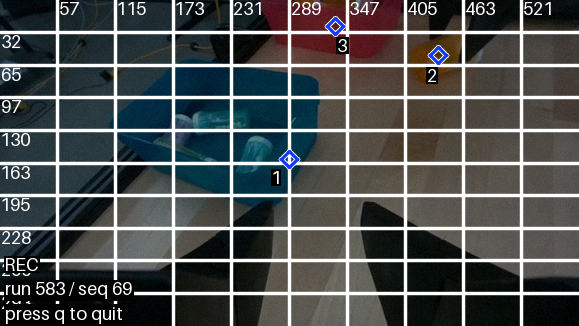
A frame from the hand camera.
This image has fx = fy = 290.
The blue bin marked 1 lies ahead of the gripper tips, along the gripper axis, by 154 millimetres.
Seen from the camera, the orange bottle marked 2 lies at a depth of 336 millimetres.
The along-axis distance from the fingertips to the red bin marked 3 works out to 342 millimetres.
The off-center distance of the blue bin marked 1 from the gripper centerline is 13 millimetres left.
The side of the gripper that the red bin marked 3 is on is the right.
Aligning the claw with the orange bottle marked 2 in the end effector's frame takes 158 millimetres right and 60 millimetres up.
